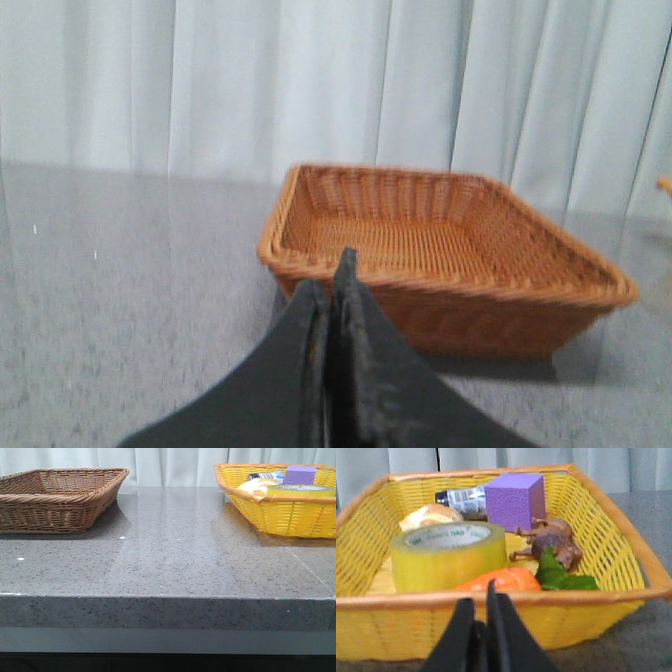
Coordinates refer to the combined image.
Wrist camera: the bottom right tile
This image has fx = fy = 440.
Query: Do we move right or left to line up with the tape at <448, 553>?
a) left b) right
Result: a
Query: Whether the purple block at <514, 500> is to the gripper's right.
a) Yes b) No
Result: a
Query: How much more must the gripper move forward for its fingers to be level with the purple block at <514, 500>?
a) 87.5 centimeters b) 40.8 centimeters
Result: b
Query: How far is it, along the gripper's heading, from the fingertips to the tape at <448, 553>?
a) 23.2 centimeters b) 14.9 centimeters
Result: a
